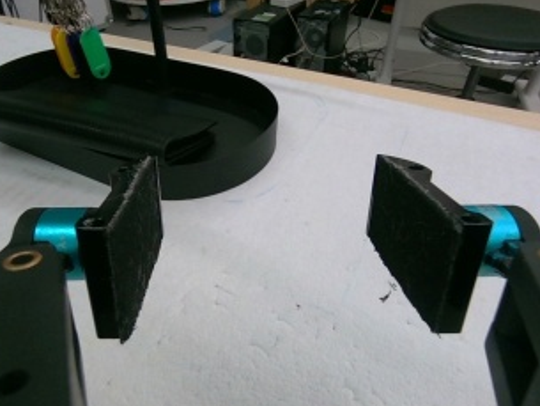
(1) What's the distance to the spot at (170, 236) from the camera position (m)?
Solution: Close to 0.237 metres.
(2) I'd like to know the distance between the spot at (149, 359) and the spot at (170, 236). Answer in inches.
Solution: Approximately 3.2 inches.
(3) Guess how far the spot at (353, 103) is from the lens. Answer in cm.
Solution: The spot at (353, 103) sits about 37.5 centimetres away.
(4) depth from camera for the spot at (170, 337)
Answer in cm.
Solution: Looks like 18.6 centimetres.
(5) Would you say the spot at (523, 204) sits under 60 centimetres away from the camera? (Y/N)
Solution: Y.
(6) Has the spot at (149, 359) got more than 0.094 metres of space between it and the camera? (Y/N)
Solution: Y.
